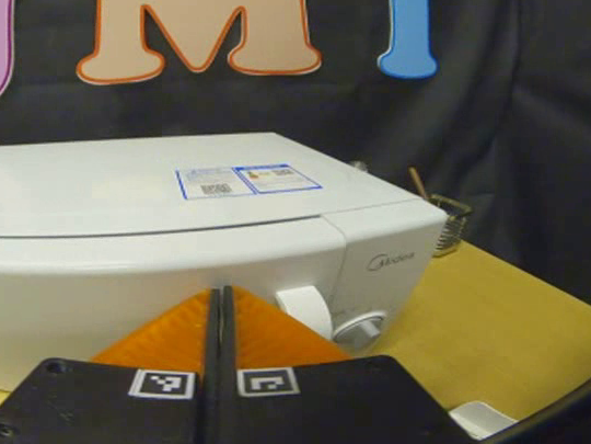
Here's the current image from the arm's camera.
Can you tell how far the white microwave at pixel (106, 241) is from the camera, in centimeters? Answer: Looks like 14.0 centimeters.
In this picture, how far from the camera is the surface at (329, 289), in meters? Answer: Approximately 0.188 meters.
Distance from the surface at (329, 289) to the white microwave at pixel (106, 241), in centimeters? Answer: Close to 11.7 centimeters.
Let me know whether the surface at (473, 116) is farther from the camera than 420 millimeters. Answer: Yes.
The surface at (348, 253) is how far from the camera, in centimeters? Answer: Roughly 17.8 centimeters.
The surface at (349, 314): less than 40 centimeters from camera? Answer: Yes.
